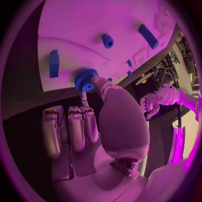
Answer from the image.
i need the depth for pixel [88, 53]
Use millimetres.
Close to 90 millimetres.
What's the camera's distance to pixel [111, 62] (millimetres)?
The camera is 143 millimetres from pixel [111, 62].
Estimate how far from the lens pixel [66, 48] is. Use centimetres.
6 centimetres.
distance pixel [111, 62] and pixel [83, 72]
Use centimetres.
It comes to 8 centimetres.
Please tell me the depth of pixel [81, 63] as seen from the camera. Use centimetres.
10 centimetres from the camera.
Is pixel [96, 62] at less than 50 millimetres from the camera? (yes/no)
no
